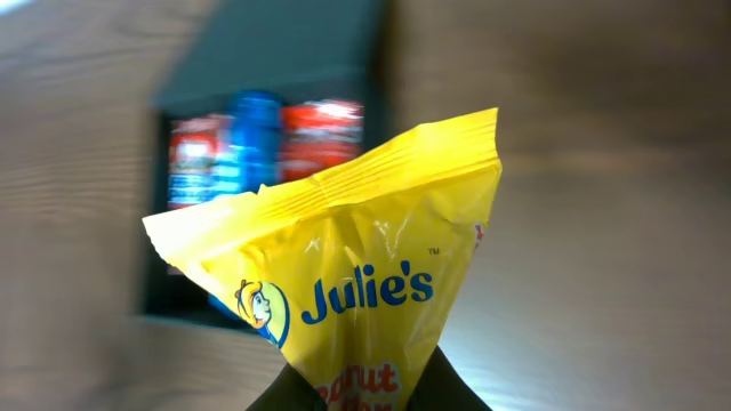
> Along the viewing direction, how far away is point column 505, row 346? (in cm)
26.4 cm
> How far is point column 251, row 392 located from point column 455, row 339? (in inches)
7.7 in
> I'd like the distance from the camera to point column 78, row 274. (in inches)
17.6 in
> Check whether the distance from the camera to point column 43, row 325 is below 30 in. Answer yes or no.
Yes
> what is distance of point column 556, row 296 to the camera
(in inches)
10.0 in
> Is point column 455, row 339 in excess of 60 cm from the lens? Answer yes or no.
No
